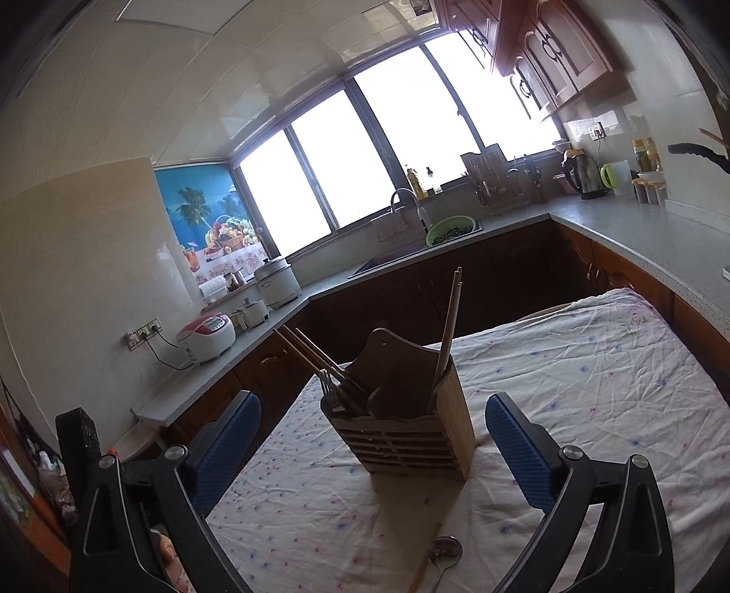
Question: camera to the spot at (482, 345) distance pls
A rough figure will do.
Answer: 502 mm, roughly.

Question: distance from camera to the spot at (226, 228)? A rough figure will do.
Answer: Roughly 2071 mm from the viewpoint.

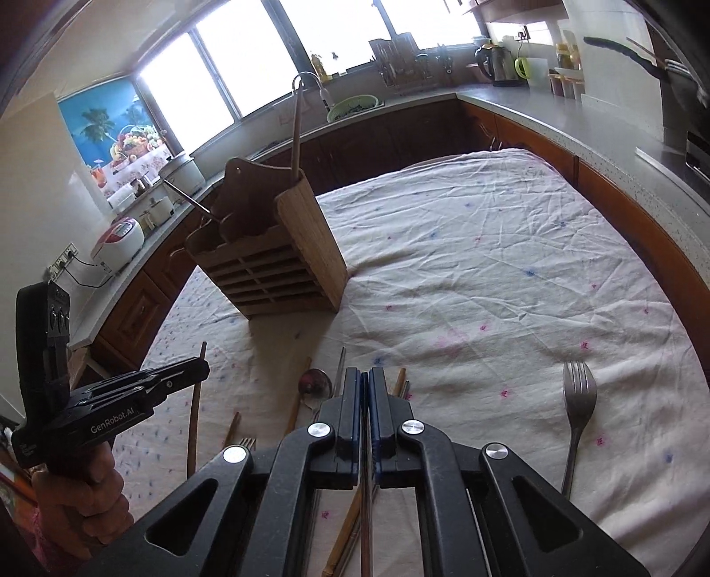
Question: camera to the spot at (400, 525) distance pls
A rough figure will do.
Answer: 137 mm, roughly.

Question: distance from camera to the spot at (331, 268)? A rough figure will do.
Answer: Roughly 292 mm from the viewpoint.

